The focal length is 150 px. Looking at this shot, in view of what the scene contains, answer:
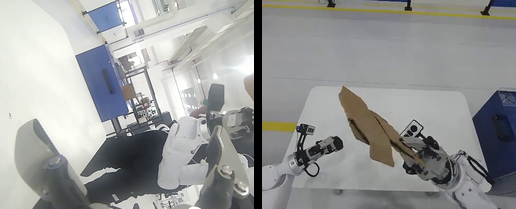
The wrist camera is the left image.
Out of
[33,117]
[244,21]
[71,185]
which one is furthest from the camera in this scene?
[244,21]

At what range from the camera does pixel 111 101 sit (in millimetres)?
861

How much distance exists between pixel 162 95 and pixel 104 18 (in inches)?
158.44

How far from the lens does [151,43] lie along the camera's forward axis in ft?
20.259

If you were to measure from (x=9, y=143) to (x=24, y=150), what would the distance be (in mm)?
251

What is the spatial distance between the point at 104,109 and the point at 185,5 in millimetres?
6878

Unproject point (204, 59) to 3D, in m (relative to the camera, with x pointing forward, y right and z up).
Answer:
(6.834, 3.595, 2.114)

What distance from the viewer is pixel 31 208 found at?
9.99 inches

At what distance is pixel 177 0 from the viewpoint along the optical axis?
6.136 meters

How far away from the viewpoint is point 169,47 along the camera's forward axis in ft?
24.028

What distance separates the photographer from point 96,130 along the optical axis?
2.286 feet

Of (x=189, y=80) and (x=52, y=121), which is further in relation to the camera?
(x=189, y=80)

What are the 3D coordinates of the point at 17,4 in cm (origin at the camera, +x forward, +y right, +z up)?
(46.3, -31.5, 28.9)

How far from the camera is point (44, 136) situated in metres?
0.090

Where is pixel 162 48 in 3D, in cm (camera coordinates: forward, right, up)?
(735.2, 172.6, 266.5)

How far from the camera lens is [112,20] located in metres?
5.222

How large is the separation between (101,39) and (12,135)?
20.696 feet

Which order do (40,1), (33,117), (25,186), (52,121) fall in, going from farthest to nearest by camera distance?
(40,1) > (52,121) > (33,117) > (25,186)

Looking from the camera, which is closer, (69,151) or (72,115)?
(69,151)

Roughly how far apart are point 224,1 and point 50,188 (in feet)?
21.397

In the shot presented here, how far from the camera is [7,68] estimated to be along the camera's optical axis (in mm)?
342

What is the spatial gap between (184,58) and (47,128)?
26.382 ft
